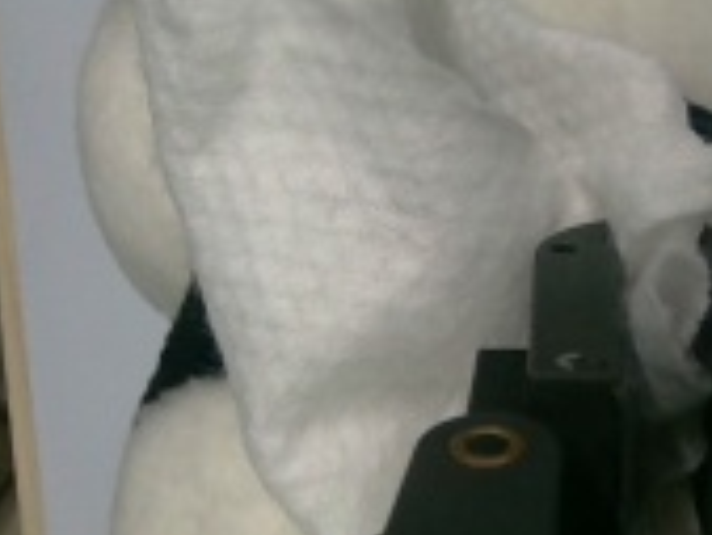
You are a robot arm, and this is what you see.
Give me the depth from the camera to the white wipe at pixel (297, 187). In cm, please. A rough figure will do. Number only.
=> 11
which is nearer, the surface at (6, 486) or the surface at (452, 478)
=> surface at (452, 478)
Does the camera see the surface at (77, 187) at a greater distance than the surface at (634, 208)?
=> Yes.
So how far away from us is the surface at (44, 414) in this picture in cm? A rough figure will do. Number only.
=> 25
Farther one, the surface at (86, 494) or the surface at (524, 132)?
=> surface at (86, 494)
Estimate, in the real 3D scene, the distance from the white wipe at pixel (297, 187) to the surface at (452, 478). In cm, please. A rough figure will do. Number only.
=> 5
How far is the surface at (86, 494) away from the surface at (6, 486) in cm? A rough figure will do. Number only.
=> 18
